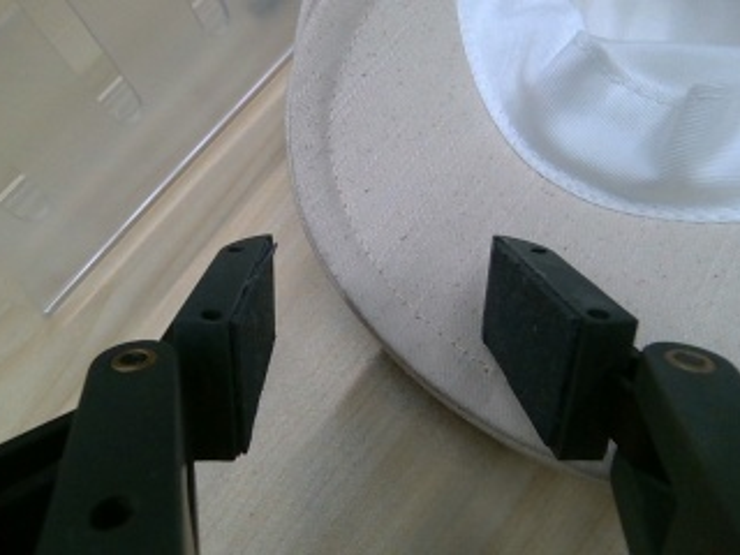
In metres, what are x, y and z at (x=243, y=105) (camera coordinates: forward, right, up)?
(0.176, -0.045, 0.061)

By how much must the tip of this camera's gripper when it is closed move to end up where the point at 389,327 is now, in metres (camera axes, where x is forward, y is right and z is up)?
(0.001, -0.001, -0.009)

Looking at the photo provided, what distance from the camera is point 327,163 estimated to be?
0.13m

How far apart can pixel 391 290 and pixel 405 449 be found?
0.04m

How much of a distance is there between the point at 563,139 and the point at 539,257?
0.05 metres

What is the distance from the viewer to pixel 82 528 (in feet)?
0.14

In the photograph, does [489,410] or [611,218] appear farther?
[611,218]

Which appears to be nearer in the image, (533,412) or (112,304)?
(533,412)

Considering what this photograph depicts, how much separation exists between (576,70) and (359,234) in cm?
6.6

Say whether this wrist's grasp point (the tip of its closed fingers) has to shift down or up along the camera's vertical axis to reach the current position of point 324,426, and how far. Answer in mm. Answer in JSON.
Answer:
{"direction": "down", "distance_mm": 35}

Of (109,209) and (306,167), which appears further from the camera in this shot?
(109,209)

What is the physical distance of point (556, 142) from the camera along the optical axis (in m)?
0.12

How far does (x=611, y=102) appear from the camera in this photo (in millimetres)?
121

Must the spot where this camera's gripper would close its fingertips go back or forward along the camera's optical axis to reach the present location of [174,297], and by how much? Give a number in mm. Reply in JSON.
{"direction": "forward", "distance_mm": 39}

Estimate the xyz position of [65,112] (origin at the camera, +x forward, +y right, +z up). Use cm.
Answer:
(13.1, -8.2, 4.4)

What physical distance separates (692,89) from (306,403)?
4.53 inches

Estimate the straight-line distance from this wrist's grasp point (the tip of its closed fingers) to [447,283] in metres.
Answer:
0.01

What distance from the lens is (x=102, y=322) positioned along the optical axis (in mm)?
153

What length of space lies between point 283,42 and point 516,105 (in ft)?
0.30

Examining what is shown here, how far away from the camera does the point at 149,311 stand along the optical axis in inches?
5.94

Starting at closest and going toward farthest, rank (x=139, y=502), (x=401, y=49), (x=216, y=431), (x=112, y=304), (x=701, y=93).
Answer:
(x=139, y=502) → (x=216, y=431) → (x=701, y=93) → (x=401, y=49) → (x=112, y=304)

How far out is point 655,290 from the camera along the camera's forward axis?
0.10 meters

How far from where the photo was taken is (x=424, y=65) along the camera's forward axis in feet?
0.44

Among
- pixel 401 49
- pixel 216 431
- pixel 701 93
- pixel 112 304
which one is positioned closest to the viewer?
pixel 216 431

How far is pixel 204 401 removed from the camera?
74 mm

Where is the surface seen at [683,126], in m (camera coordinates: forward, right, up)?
(0.112, 0.068, 0.033)
